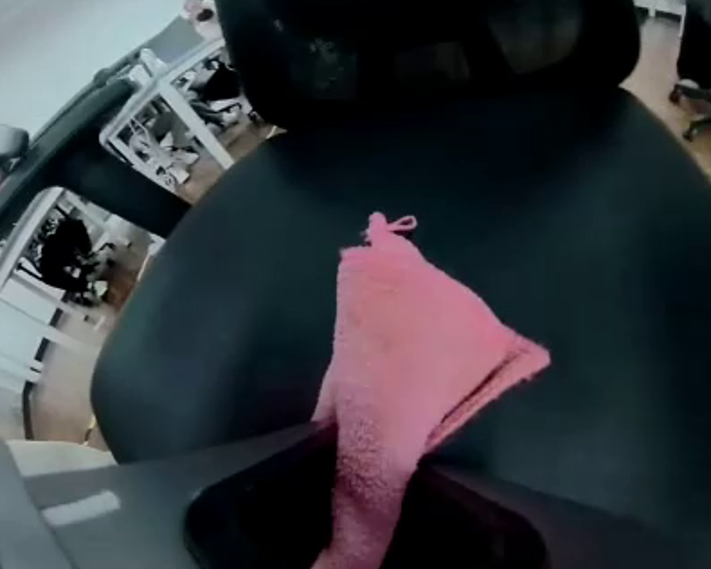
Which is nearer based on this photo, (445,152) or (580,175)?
(580,175)

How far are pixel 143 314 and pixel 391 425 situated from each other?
264mm

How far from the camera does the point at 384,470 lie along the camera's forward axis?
8.1 centimetres

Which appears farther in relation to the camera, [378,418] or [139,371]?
[139,371]

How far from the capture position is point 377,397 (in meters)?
0.09

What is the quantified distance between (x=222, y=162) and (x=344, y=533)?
6.196 feet

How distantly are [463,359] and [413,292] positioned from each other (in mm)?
31

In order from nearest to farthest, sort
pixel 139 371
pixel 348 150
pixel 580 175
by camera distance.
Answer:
pixel 580 175
pixel 139 371
pixel 348 150

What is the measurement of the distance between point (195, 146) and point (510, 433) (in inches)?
121.14

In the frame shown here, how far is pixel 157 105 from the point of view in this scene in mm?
2007

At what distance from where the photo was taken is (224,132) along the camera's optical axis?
238.5 centimetres

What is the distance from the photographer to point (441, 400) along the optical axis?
8.9 centimetres

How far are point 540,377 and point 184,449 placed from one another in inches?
7.23

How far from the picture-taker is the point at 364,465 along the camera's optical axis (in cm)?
8.3

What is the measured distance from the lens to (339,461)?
0.09 metres

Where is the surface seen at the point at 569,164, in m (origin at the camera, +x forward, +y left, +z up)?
(0.129, -0.127, 0.074)

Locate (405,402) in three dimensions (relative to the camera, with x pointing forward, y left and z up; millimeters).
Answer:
(88, -17, -41)

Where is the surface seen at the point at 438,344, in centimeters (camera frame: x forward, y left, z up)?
(9.2, -2.9, -2.2)

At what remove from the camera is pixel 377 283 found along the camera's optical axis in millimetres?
99

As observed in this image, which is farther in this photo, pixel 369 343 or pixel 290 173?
pixel 290 173

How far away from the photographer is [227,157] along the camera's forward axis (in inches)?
61.18

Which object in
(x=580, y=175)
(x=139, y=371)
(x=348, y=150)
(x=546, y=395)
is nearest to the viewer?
(x=546, y=395)

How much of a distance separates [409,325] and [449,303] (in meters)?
0.02
